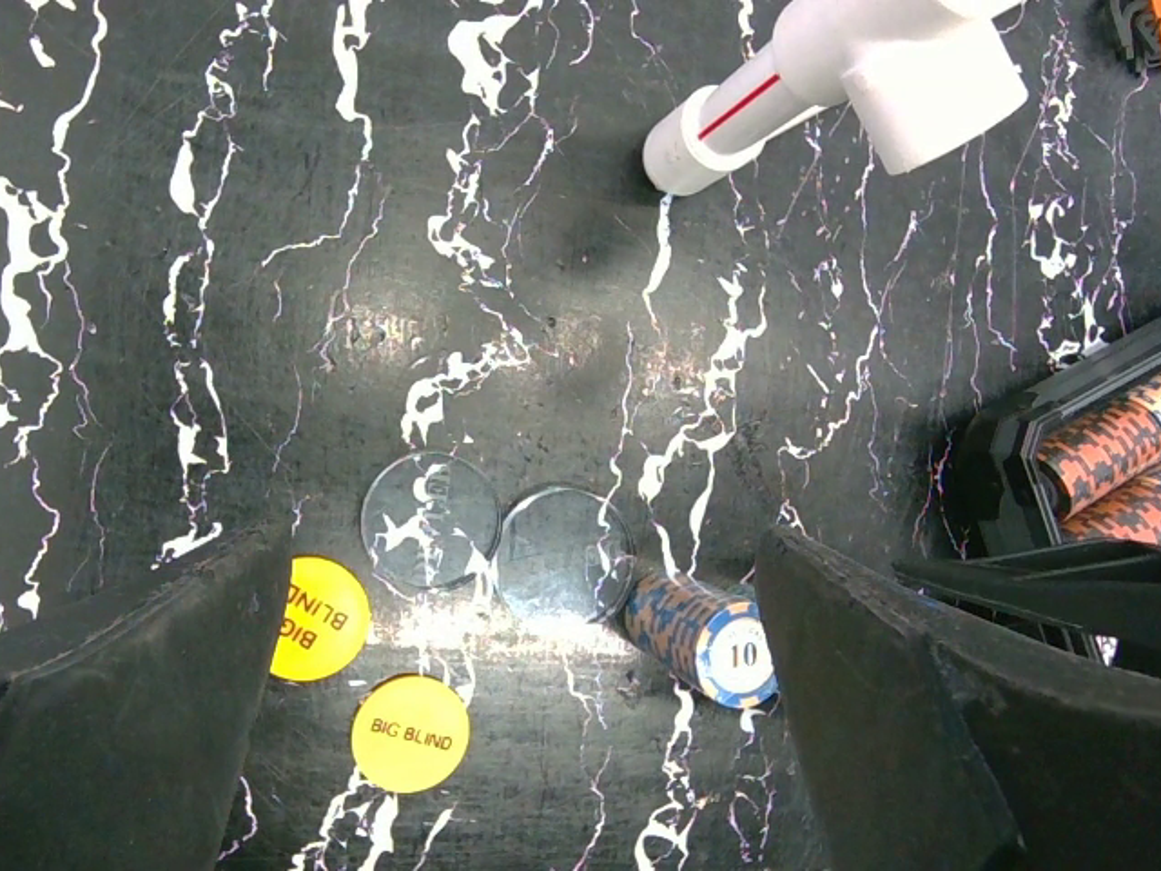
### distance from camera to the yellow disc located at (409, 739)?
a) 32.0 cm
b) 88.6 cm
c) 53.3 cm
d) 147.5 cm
a) 32.0 cm

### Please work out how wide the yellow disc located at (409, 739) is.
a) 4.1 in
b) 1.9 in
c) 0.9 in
b) 1.9 in

